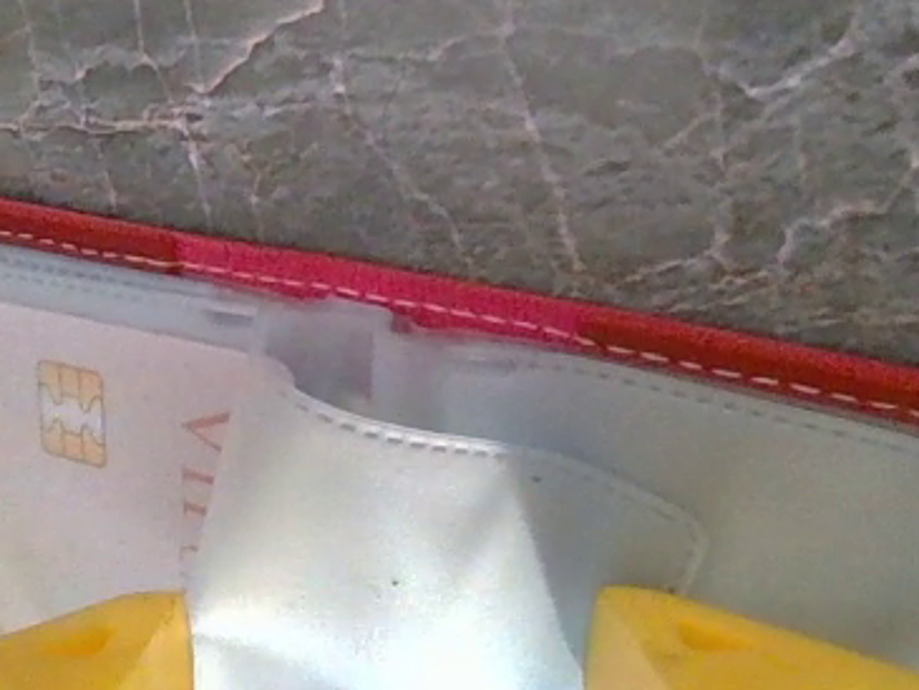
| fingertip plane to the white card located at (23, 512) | 1.0in |
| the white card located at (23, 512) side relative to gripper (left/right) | Left |
